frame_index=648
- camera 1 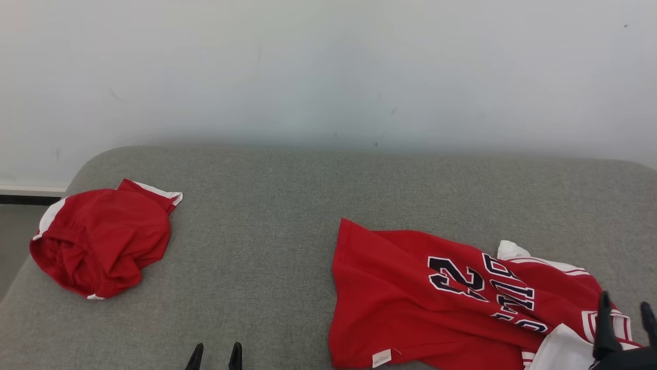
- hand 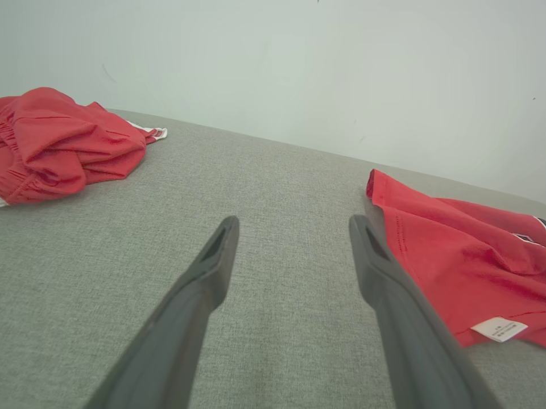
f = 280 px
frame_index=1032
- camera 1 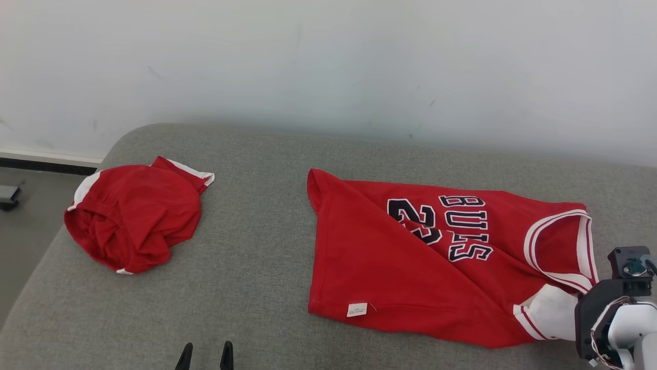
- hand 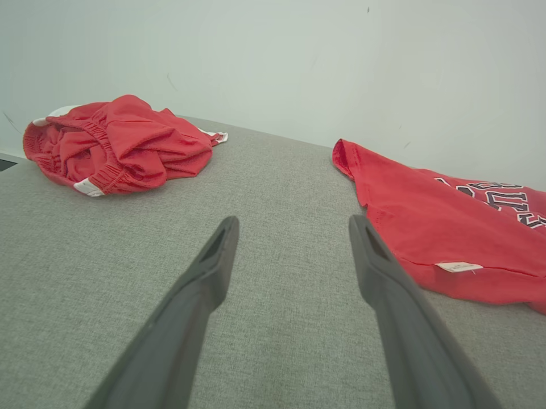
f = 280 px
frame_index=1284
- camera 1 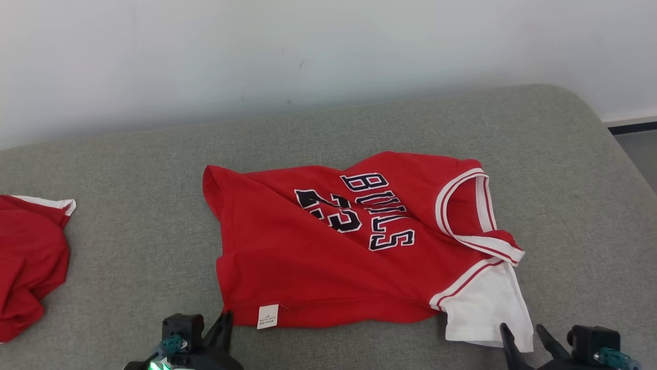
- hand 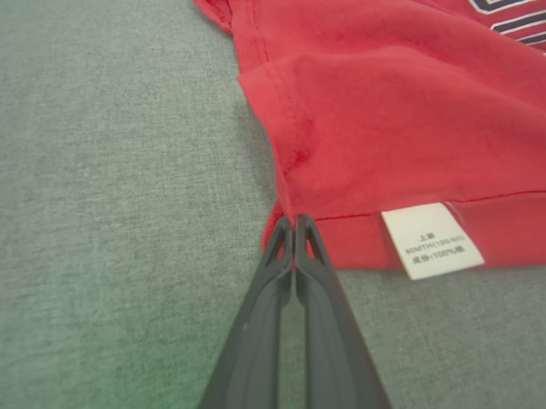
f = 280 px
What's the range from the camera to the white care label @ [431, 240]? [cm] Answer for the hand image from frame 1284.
about 10.6 cm
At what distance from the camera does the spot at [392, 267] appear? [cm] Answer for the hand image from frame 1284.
about 10.9 cm
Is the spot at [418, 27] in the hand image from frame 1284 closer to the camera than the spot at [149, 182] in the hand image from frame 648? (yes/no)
yes
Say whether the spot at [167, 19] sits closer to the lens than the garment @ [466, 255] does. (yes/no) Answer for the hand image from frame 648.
no
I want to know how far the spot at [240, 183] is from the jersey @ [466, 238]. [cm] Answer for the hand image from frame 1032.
about 24.8 cm
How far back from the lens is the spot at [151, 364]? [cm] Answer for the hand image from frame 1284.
about 8.7 cm
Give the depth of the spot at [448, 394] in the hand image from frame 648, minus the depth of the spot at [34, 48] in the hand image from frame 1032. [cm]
-60.2 cm
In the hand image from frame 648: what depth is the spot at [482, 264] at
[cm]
about 25.0 cm
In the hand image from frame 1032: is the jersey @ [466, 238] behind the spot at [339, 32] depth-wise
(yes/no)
no
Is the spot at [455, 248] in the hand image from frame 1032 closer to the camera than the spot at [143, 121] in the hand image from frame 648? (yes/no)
yes
